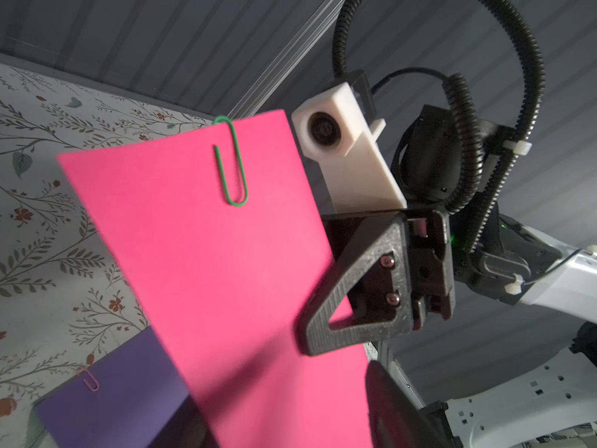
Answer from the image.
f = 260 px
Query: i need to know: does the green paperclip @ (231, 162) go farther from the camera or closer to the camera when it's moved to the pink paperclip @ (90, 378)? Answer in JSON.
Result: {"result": "farther"}
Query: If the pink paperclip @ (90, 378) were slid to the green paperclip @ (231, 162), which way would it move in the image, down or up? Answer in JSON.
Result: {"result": "up"}
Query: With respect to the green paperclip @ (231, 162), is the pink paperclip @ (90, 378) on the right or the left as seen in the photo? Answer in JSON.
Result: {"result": "left"}
